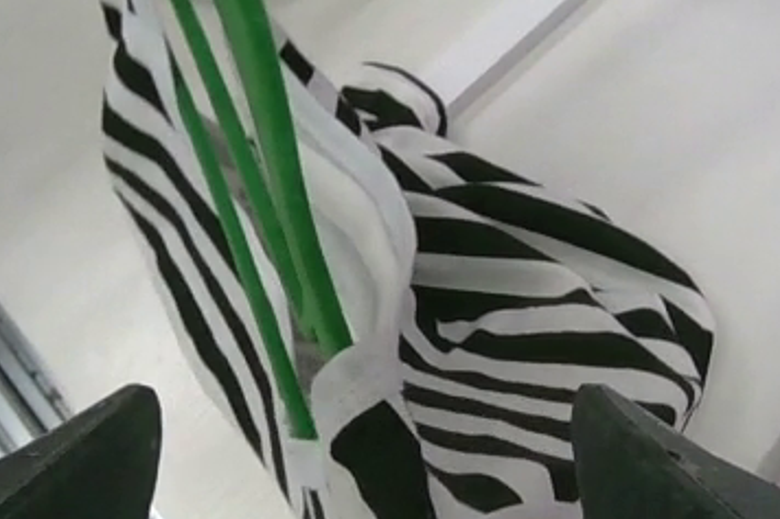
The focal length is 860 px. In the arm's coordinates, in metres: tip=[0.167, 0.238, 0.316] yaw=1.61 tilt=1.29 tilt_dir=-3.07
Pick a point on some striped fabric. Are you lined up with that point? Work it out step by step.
Striped fabric: pixel (496, 296)
Going straight down, the gripper lands at: (390, 459)
Offset right in the image ~ 0.035 m
Offset up in the image ~ 0.132 m
Image right, in the arm's axes = (cos(yaw), sin(yaw)) = (cos(1.61), sin(1.61)) = (-0.039, 0.999)
Image up, in the arm's axes = (-sin(yaw), cos(yaw)) = (-0.999, -0.039)
Move = offset right * image right + offset up * image up = 0.035 * (-0.039, 0.999) + 0.132 * (-0.999, -0.039) = (-0.133, 0.030) m
New position = tip + move = (0.167, 0.238) + (-0.133, 0.030) = (0.034, 0.268) m
Length of the move = sqrt((-0.133)**2 + 0.030**2) = 0.136 m
Lined up (within 0.02 m)? 0.136 >= 0.02, so no
